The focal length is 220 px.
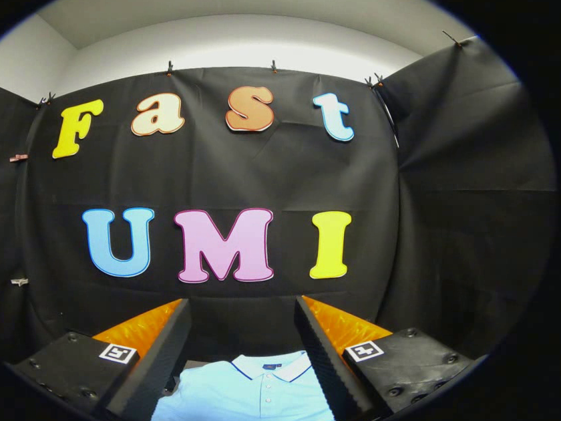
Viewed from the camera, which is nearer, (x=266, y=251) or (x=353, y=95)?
(x=266, y=251)

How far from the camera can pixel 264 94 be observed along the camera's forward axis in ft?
2.773

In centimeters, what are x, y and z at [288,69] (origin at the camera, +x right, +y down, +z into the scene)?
(7.9, -83.9, 91.8)

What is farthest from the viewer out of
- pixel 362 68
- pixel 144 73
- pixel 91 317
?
pixel 362 68

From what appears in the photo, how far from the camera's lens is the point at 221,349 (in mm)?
698

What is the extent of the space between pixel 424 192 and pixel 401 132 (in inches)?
14.62

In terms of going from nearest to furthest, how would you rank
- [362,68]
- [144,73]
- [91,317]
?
1. [91,317]
2. [144,73]
3. [362,68]

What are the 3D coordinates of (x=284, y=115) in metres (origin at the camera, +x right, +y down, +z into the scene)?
(0.033, -0.463, 0.862)

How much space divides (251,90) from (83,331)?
4.962ft

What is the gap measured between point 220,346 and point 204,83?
1299 millimetres

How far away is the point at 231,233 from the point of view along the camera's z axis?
766mm

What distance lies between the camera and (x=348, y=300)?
2.772 feet

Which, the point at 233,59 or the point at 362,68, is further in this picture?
the point at 362,68

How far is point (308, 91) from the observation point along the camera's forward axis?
35.73 inches

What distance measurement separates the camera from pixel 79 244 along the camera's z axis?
0.591 meters

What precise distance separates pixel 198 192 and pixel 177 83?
2.007 ft

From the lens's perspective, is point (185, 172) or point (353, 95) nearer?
point (185, 172)

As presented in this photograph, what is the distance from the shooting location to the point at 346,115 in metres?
0.938

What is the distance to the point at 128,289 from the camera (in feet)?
2.099

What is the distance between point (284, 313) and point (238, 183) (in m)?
0.608

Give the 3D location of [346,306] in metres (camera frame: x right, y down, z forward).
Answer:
(0.303, 0.471, 0.841)

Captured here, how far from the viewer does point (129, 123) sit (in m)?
0.686

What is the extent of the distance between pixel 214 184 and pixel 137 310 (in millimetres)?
655
